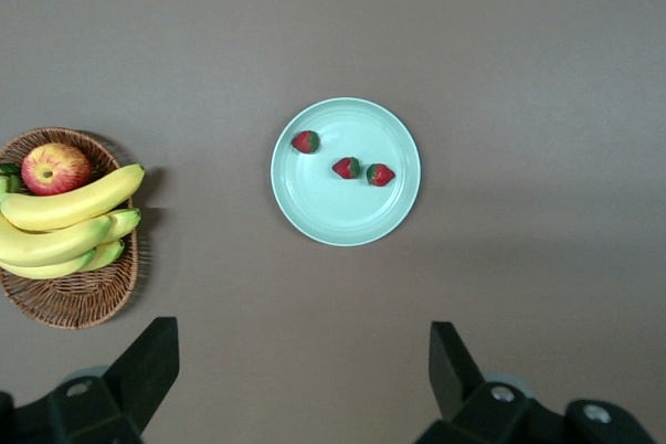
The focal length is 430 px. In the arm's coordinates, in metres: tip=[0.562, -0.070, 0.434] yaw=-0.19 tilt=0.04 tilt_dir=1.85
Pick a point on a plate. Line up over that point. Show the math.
Plate: pixel (344, 212)
Where the gripper would land: (330, 211)
Gap right in the image ~ 0.020 m
Gap up in the image ~ -0.001 m
Image right, in the arm's axes = (cos(yaw), sin(yaw)) = (cos(-0.19), sin(-0.19)) = (0.982, -0.189)
Image up, in the arm's axes = (-sin(yaw), cos(yaw)) = (0.189, 0.982)
Move = gap right * image right + gap up * image up = 0.020 * (0.982, -0.189) + (-0.001) * (0.189, 0.982) = (0.019, -0.005) m
Target = tip + move = (0.562, -0.070) + (0.019, -0.005) = (0.581, -0.075) m
Length of the move = sqrt(0.019**2 + (-0.005)**2) = 0.01965 m
Lined up to begin with (within 0.02 m)? 0.01965 < 0.02, so yes
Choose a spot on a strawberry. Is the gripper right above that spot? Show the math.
Strawberry: pixel (346, 167)
Where the gripper would land: (330, 211)
Gap right in the image ~ 0.023 m
Gap up in the image ~ 0.062 m
Image right, in the arm's axes = (cos(yaw), sin(yaw)) = (cos(-0.19), sin(-0.19)) = (0.982, -0.189)
Image up, in the arm's axes = (-sin(yaw), cos(yaw)) = (0.189, 0.982)
Move = gap right * image right + gap up * image up = 0.023 * (0.982, -0.189) + 0.062 * (0.189, 0.982) = (0.034, 0.057) m
Target = tip + move = (0.562, -0.070) + (0.034, 0.057) = (0.596, -0.013) m
Length of the move = sqrt(0.034**2 + 0.057**2) = 0.066 m
Lined up (within 0.02 m)? 0.066 >= 0.02, so no
